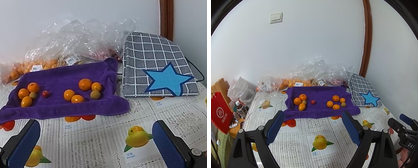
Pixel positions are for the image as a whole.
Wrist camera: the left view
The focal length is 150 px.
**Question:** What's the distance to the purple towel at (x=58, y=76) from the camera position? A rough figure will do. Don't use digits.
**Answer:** fifty-three centimetres

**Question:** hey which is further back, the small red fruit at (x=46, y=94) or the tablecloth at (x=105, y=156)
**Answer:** the small red fruit

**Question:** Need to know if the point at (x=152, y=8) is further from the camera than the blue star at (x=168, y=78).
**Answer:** yes

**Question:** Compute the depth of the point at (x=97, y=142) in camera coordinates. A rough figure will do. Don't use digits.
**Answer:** thirty-one centimetres

